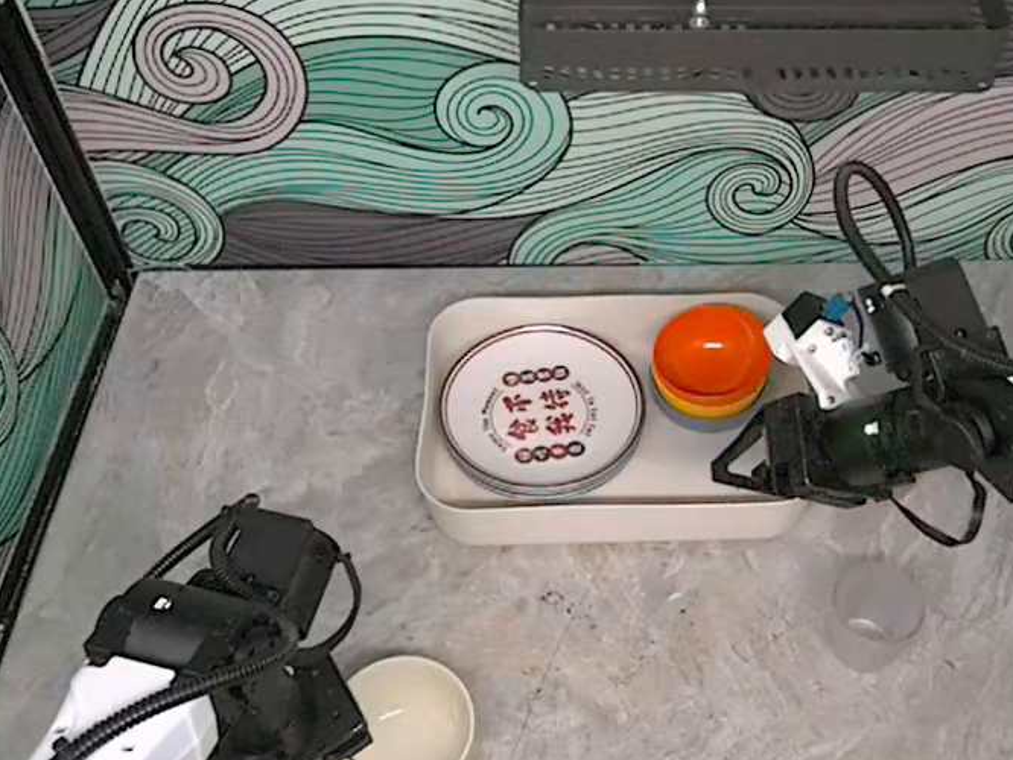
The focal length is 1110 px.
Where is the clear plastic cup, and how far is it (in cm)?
(873, 619), 96.5 cm
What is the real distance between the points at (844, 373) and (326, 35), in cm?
61.7
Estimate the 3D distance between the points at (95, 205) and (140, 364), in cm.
18.9
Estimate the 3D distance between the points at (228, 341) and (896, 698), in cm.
76.1
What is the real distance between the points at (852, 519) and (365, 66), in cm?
65.0
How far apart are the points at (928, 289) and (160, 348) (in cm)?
83.6
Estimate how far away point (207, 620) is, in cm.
55.8
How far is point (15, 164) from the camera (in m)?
1.085
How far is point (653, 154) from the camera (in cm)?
118.0
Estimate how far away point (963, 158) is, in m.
1.191
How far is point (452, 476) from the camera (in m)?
1.043
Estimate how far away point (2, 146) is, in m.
1.067
